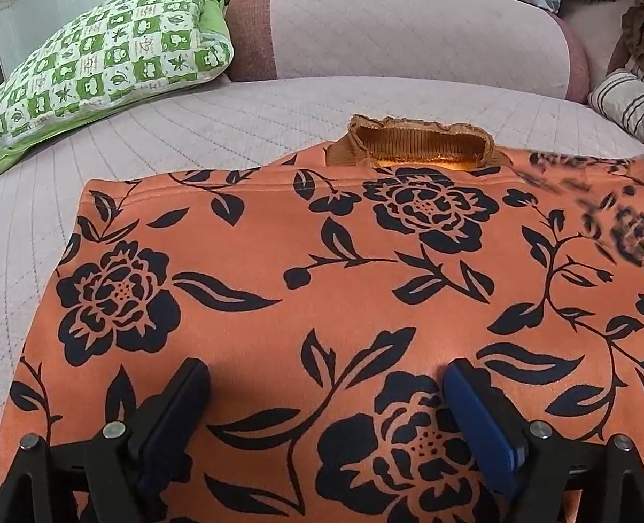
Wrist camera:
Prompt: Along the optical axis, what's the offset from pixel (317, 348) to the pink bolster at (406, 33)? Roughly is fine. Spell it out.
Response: three hundred fifty-four millimetres

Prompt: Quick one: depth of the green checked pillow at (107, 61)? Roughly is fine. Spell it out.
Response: three hundred forty-five millimetres

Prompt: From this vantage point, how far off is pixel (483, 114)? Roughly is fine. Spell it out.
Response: three hundred sixty-three millimetres

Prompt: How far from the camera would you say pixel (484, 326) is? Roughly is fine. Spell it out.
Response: one hundred eighteen millimetres

